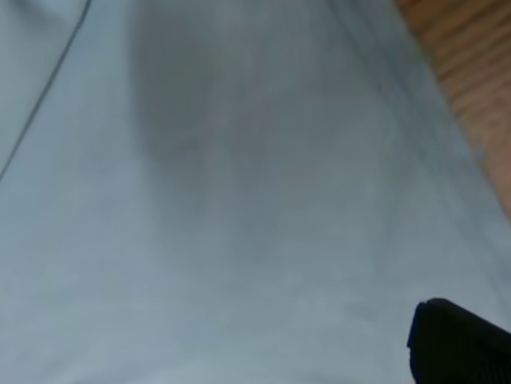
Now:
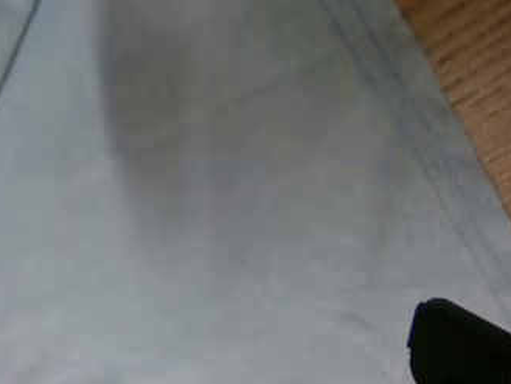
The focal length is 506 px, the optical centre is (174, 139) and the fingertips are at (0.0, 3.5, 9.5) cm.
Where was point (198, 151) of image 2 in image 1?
[219, 151]
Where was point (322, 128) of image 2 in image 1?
[335, 132]
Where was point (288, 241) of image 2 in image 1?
[300, 239]
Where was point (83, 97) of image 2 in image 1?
[119, 100]
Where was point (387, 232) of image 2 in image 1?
[394, 231]
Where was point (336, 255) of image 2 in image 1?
[345, 253]
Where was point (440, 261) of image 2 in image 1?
[442, 258]
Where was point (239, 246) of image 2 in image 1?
[255, 242]
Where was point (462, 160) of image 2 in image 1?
[463, 165]
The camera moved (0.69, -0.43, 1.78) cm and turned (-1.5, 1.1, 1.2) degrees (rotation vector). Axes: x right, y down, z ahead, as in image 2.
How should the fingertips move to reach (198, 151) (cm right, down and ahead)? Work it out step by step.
In image 1: (219, 151)
Lens distortion: small, but there's too little parallax to triangulate reliably
Depth ≈ 16.9 cm
Right of the camera = (x − centre x) × depth ÷ focal length = (198 − 174) × 16.9 ÷ 506 = 0.8 cm
Down from the camera = (y − centre y) × depth ÷ focal length = (151 − 139) × 16.9 ÷ 506 = 0.4 cm
Offset = (right, down, depth) − fingertips = (0.8, 0.4, 16.9) − (0.0, 3.5, 9.5) = (0.8, -3.1, 7.4) cm
Between the fingers? no
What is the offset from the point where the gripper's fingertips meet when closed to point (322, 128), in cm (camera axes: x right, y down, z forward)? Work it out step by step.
In image 1: (335, 132)
Lens distortion: small
Corrected for the turn = (335, 132) rotated by (1.5, -1.1, -1.2) degrees = (324, 116)
Shift in y = 116 − 128 = -12 px
Pixels from centre = 116 − 139 = -23 px
Depth = (focal length × move down − pixels from centre × move ahead) ÷ shift = (506 × (-0.43) − (-23) × 1.78) ÷ (-12) = (-217.58 − (-40.94)) ÷ (-12) = -176.64 ÷ (-12) = 14.7 cm
Right of the camera = (x − centre x) × depth ÷ focal length = (322 − 174) × 14.7 ÷ 506 = 4.3 cm
Down from the camera = (y − centre y) × depth ÷ focal length = (128 − 139) × 14.7 ÷ 506 = -0.3 cm
Offset = (right, down, depth) − fingertips = (4.3, -0.3, 14.7) − (0.0, 3.5, 9.5) = (4.3, -3.8, 5.2) cm
Between the fingers? no
